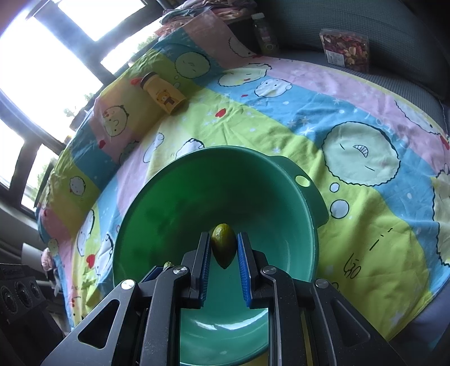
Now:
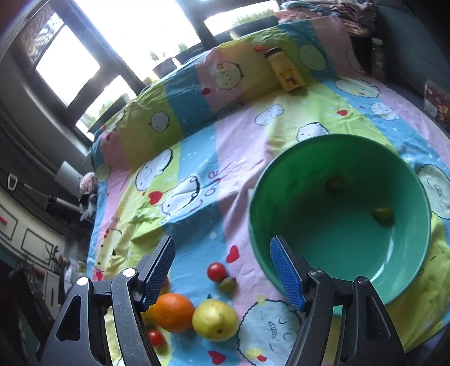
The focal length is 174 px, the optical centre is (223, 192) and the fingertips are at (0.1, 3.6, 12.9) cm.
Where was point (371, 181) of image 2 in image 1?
[245, 189]
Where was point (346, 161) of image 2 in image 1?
[206, 180]
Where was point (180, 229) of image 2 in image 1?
[107, 287]
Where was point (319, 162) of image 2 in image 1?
[179, 193]
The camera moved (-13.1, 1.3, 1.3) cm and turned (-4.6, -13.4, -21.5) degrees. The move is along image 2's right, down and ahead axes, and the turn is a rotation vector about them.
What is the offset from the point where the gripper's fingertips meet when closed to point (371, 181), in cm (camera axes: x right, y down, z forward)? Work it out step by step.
In image 1: (245, 189)
Lens distortion: too large to triangulate
Depth by eye ≈ 17.0 cm
Right of the camera ≈ 20.0 cm
Down from the camera ≈ -1.6 cm
Offset = (right, down, depth) - fingertips = (20.0, -1.6, 17.0) - (0.1, 3.6, 12.9) = (19.9, -5.2, 4.1) cm
Between the fingers? no
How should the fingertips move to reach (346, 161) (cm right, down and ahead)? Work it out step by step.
In image 1: (206, 180)
Lens distortion: too large to triangulate
Depth by eye ≈ 19.0 cm
Right of the camera ≈ 16.7 cm
Down from the camera ≈ -4.2 cm
Offset = (right, down, depth) - fingertips = (16.7, -4.2, 19.0) - (0.1, 3.6, 12.9) = (16.6, -7.8, 6.1) cm
Between the fingers? no
